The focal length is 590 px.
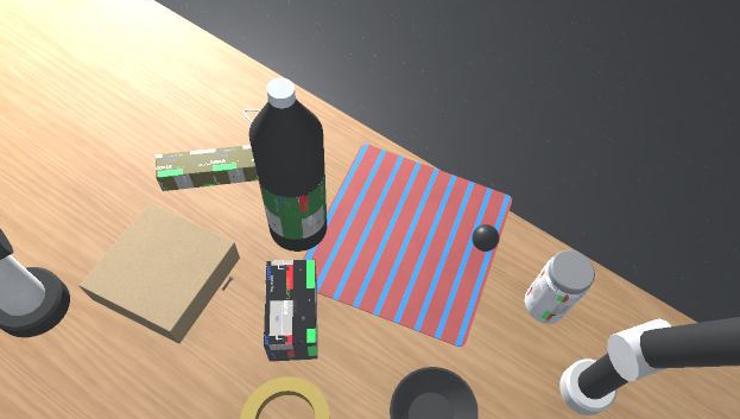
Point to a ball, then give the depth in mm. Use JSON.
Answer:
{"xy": [485, 237], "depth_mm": 880}

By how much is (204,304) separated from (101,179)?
0.278 meters

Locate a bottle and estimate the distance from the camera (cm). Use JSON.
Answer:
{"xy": [290, 167], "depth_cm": 71.0}

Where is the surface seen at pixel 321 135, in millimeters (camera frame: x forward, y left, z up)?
(718, 58, 88)

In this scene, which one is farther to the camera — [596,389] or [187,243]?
[187,243]

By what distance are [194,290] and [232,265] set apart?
0.262 feet

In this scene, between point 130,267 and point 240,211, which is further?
point 240,211

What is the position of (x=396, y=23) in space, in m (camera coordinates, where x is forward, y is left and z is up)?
(2.121, -0.096, 0.665)

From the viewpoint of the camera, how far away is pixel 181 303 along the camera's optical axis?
2.622ft

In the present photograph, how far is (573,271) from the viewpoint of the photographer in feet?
2.503

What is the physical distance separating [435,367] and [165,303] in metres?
0.370

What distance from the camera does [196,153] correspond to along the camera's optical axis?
0.937m

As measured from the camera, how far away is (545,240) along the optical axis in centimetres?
93.1

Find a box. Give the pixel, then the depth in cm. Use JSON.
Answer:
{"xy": [291, 310], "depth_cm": 77.5}

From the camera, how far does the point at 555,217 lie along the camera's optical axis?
1.736 meters

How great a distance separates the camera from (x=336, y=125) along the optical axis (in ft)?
3.377

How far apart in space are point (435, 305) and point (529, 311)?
141mm

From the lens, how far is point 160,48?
3.603ft

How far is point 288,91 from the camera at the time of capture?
2.141 ft

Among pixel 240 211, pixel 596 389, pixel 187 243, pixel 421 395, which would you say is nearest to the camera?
pixel 596 389
